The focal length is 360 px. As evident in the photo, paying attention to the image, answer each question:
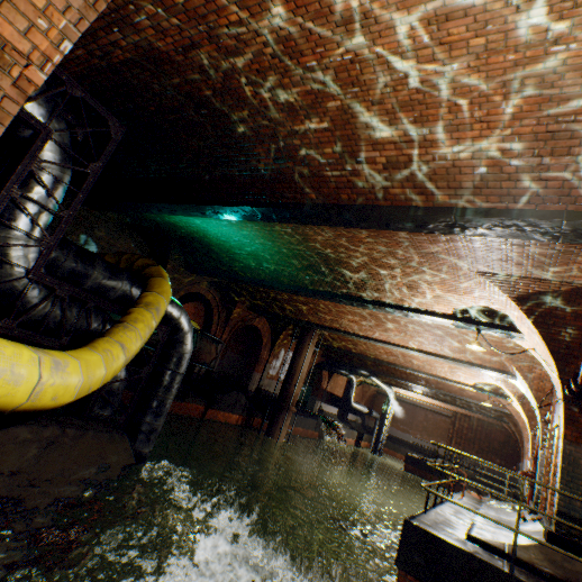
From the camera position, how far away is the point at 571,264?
6.15 m

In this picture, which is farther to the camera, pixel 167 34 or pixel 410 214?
pixel 410 214

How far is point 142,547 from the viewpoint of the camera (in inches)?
101

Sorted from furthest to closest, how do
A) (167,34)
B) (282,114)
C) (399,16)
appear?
(282,114)
(167,34)
(399,16)

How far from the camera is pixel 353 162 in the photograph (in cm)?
531

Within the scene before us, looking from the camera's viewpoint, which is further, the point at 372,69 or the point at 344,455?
the point at 344,455

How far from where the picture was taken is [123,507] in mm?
2915

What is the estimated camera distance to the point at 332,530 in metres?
22.2

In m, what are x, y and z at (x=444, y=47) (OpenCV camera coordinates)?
(1.50, -2.39, 3.43)

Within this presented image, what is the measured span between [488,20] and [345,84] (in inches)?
61.6

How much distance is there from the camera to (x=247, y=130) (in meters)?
5.63

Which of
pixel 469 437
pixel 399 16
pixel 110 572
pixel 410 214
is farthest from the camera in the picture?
pixel 469 437

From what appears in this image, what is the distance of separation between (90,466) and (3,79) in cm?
292

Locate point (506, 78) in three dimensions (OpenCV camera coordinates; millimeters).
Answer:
(2134, -2127, 3524)

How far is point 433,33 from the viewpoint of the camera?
3.33m

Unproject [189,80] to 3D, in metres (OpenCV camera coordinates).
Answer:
(-1.48, -3.07, 4.99)

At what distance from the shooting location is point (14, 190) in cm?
345

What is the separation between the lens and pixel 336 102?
4.51 m

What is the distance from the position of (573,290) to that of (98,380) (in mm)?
7862

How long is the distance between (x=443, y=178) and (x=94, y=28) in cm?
505

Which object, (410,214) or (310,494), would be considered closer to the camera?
(410,214)

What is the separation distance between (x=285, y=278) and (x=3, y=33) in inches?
403

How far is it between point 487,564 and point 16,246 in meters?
7.58
